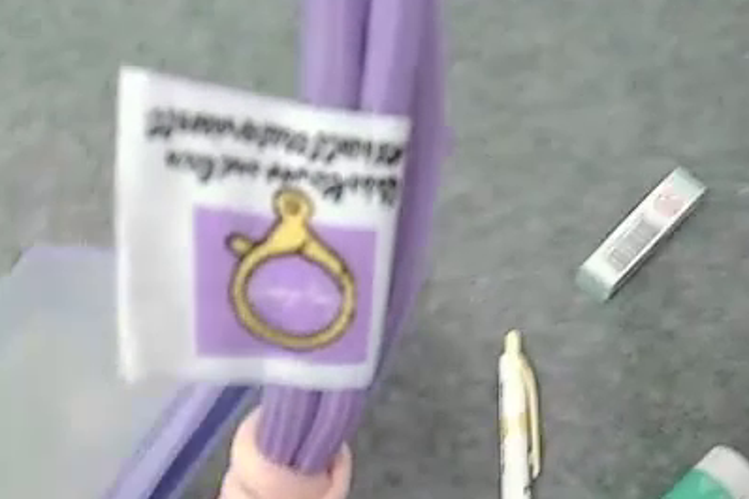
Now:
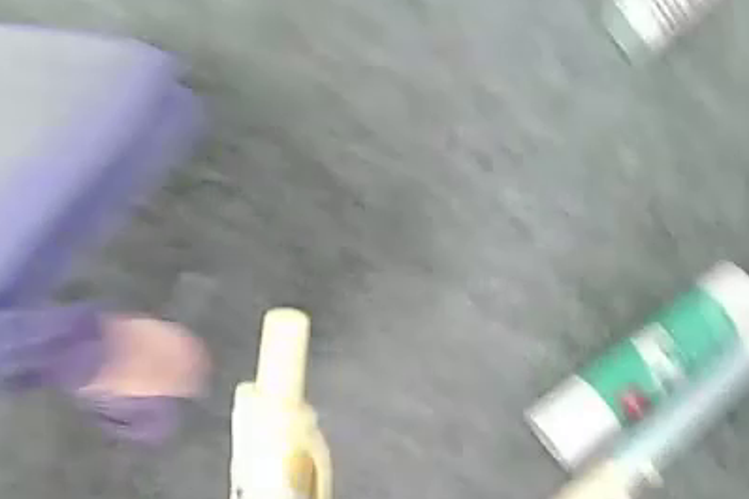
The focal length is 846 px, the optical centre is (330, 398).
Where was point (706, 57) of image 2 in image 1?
[663, 294]
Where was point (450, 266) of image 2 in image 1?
[483, 476]
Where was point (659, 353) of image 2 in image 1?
out of view
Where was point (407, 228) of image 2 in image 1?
[443, 450]
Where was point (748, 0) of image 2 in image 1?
[687, 249]
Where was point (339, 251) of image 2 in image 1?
[391, 474]
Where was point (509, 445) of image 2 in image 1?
out of view
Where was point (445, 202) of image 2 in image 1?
[471, 426]
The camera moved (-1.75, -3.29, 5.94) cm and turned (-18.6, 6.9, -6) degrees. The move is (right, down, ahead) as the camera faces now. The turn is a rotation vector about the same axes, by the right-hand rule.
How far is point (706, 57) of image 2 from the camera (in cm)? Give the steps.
Same point in image 1: (663, 294)
Lens distortion: small
With the camera's turn undone = (663, 294) rotated by (18.6, -6.9, 6) degrees = (598, 38)
Disparity in x = 598 - 706 = -108 px
Pixels from centre = 598 - 330 = 268 px
Depth = (focal length * move right - pixels from centre * move ahead) / disparity = (846 * (-1.75) - 268 * 5.94) / (-108) = (-1480.5 - 1591.92) / (-108) = -3072.42 / (-108) = 28.4 cm
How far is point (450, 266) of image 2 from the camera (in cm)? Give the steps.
Same point in image 1: (483, 476)
Lens distortion: small
With the camera's turn undone = (483, 476) rotated by (18.6, -6.9, 6) degrees = (386, 209)
Disparity in x = 386 - 450 = -64 px
Pixels from centre = 386 - 330 = 56 px
Depth = (focal length * move right - pixels from centre * move ahead) / disparity = (846 * (-1.75) - 56 * 5.94) / (-64) = (-1480.5 - 332.64) / (-64) = -1813.14 / (-64) = 28.3 cm
